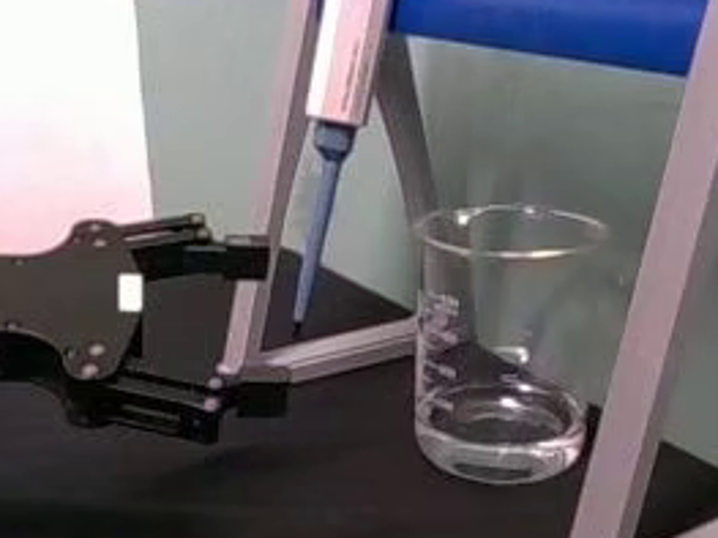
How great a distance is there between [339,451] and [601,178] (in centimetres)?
19.9

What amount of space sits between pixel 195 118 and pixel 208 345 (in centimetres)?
36.3

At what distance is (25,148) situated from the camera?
3.409 feet

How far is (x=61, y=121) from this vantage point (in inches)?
41.20

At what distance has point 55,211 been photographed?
1.070 metres

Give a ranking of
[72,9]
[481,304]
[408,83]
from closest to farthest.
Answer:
[481,304]
[408,83]
[72,9]

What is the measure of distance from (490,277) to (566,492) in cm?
11.3

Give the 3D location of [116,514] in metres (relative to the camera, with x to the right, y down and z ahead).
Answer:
(-0.112, 0.113, 0.485)

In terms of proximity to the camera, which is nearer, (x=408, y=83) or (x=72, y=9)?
(x=408, y=83)

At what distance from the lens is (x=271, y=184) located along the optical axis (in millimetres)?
584

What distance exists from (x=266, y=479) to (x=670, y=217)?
0.241m

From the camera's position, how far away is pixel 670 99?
527mm

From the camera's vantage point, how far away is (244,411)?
37.8 centimetres

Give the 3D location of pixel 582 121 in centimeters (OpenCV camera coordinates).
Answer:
(11.8, -7.7, 57.9)

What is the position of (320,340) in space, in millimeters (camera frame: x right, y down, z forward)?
(-23, 45, 660)

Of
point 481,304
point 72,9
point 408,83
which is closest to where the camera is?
point 481,304

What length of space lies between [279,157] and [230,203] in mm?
396

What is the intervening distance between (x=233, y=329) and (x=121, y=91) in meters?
0.526

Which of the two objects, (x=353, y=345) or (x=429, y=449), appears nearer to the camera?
(x=429, y=449)

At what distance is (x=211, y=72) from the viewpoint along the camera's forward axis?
94.4 cm

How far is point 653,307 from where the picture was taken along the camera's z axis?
0.377 m

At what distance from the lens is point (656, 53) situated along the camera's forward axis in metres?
0.393
